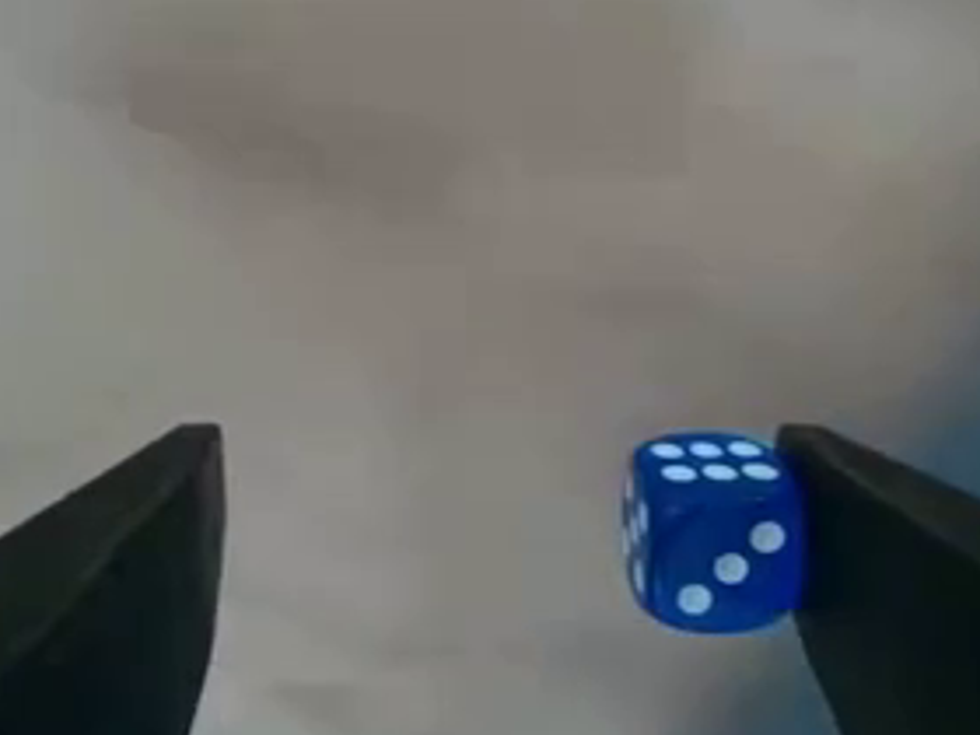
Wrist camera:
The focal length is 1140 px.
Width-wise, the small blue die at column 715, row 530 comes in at 1.6 centimeters.
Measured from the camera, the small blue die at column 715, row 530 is 9.8 centimeters away.
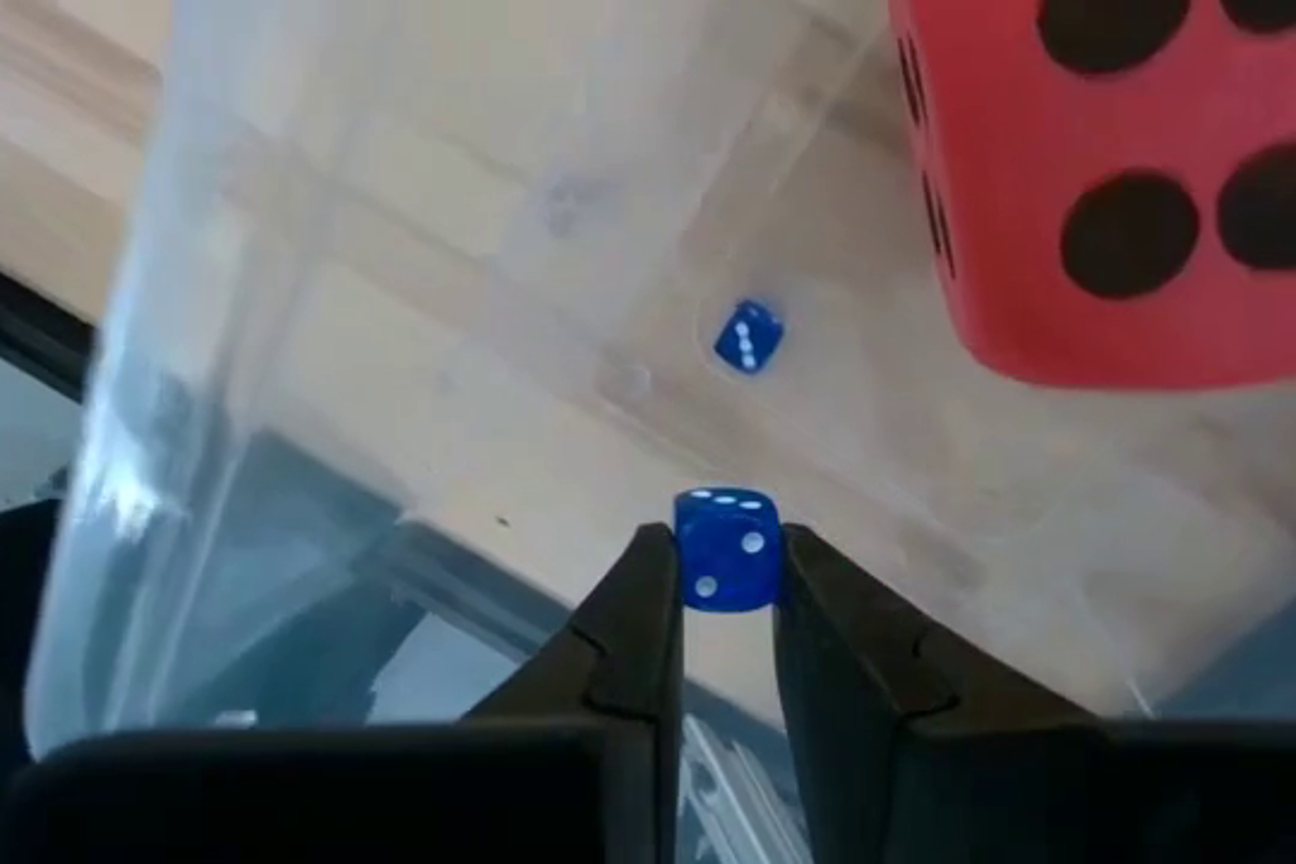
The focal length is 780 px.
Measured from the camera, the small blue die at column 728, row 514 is 9.9 centimeters away.
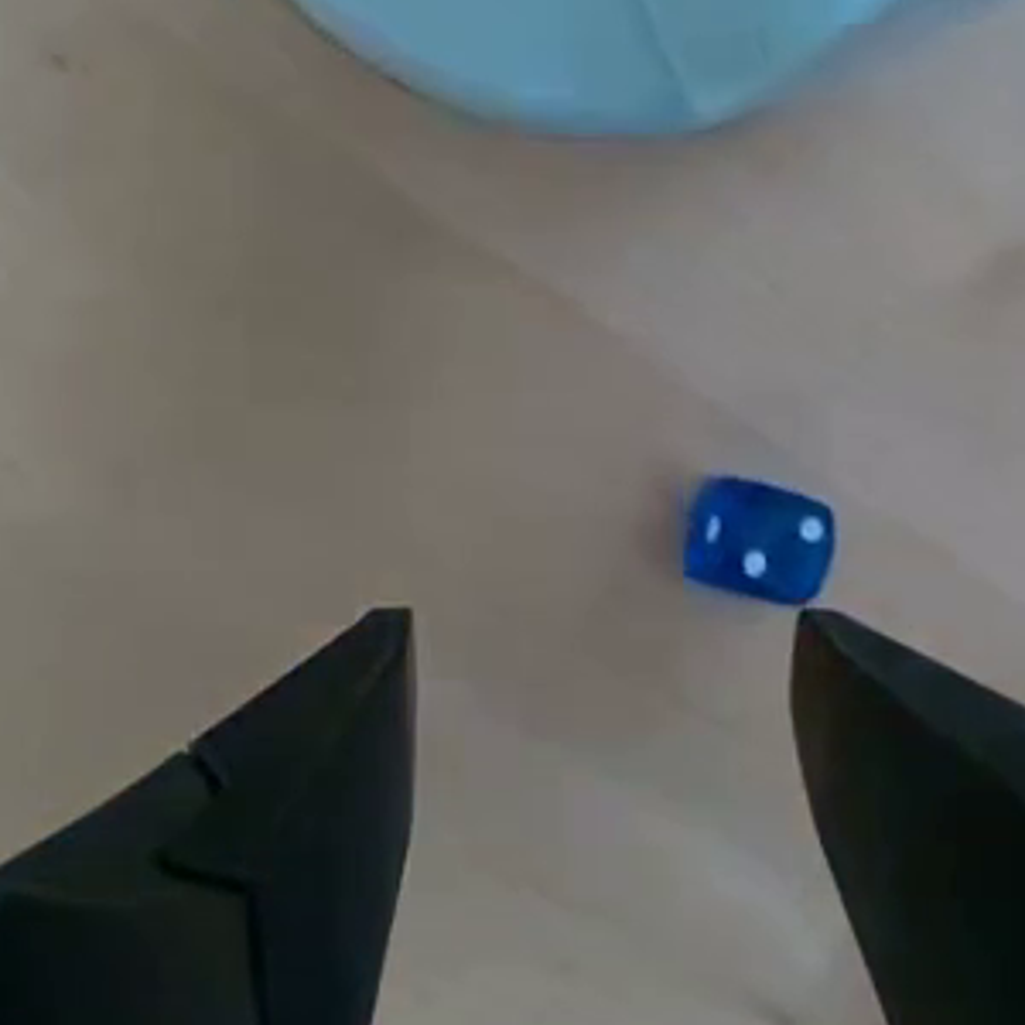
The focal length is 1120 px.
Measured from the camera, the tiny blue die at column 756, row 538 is 13.5 centimeters away.
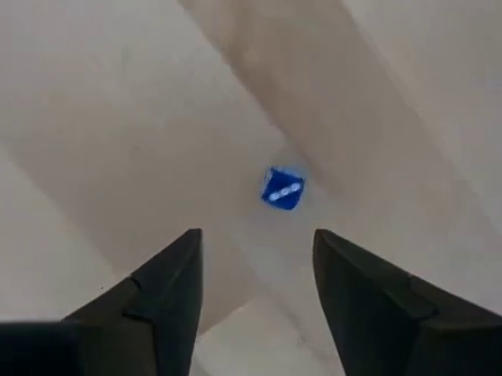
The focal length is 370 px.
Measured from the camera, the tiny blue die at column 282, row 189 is 14.8 centimeters away.
